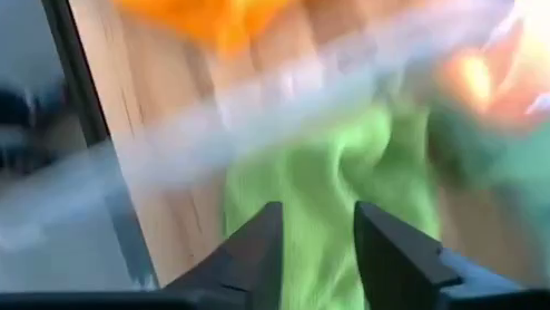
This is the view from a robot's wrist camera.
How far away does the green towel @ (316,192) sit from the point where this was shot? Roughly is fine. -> 26 cm
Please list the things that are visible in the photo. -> Gripper jaws, green cloth, orange item, darker green item, wooden surface
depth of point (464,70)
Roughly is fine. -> 23 cm
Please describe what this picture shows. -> A blurry close view shows dark gripper jaws in front of a light green cloth on a wooden surface, with an orange item at the top, a darker green item on the right and a pale translucent streak across the scene.
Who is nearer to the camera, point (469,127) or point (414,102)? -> Point (469,127)
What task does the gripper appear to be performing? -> Possibly handling pieces of cloth
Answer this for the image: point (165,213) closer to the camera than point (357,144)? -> No
